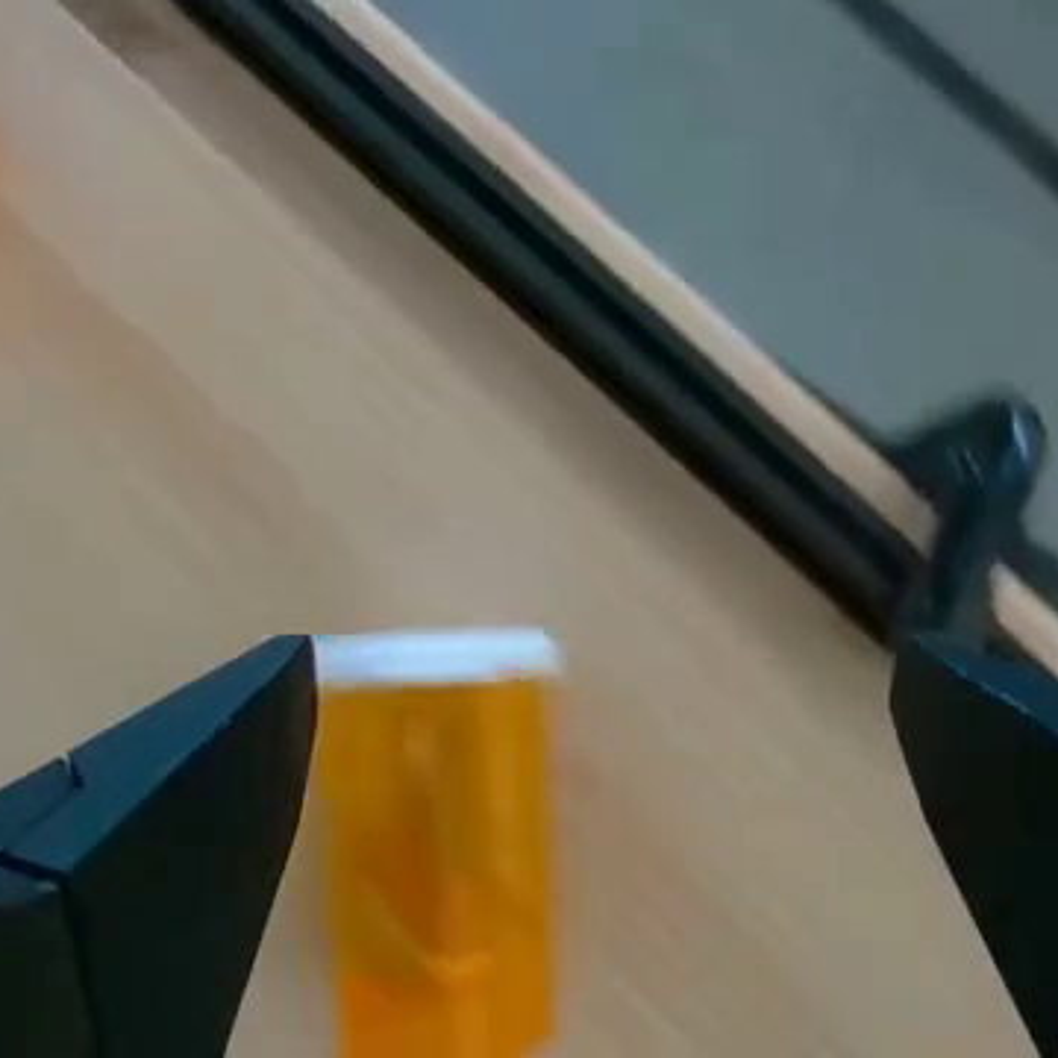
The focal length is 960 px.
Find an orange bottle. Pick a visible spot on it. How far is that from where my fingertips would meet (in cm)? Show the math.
Where the fingertips would meet: at (635, 696), depth ≈ 10.9 cm
Orange bottle: at (436, 695), depth ≈ 21.0 cm
Ahead = object depth - fingertip depth = 21.0 - 10.9 = 10.1 cm
Right of the fingertips ≈ -3.4 cm
Down from the fingertips ≈ 1.7 cm
Total distance = √(ahead² + right² + down²) = √(10.1² + (-3.4)² + 1.7²) = 10.8 cm
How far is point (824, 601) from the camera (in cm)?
25.8
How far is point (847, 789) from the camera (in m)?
0.247
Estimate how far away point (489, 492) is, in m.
0.245
